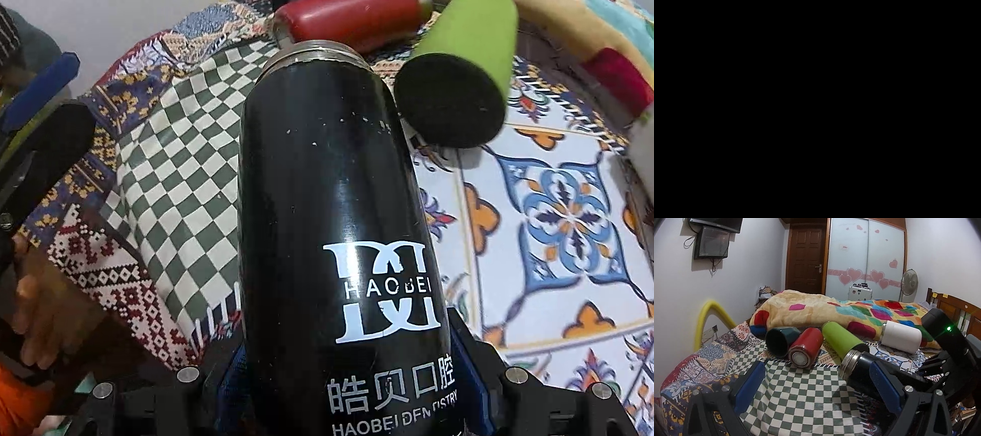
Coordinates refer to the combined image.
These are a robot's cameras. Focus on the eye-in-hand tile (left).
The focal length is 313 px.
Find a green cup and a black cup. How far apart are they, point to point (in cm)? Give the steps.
Green cup: pixel (459, 68), depth: about 12.9 cm
Black cup: pixel (338, 224), depth: about 7.4 cm
Offset across the image: about 9.7 cm
Depth offset = 12.9 - 7.4 = 5.5 cm
Total distance = sqrt(offset across the image^2 + depth offset^2) = sqrt(9.7^2 + 5.5^2) = 11.2 cm
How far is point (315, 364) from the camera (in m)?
0.065
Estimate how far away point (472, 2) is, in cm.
16.5
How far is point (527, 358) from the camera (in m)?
0.129
